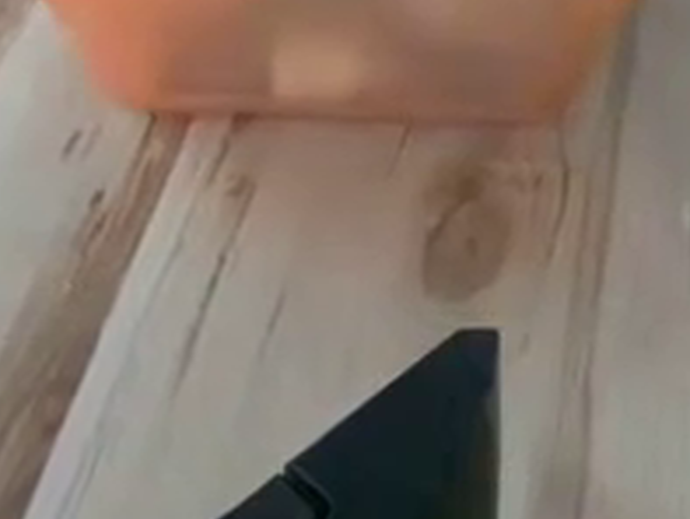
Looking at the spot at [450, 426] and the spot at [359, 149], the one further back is the spot at [359, 149].
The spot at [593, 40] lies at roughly 22.4 cm from the camera.
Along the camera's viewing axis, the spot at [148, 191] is 25.0 cm out.
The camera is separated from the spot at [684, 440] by 22.2 cm.
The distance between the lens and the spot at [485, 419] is 8.8 cm.
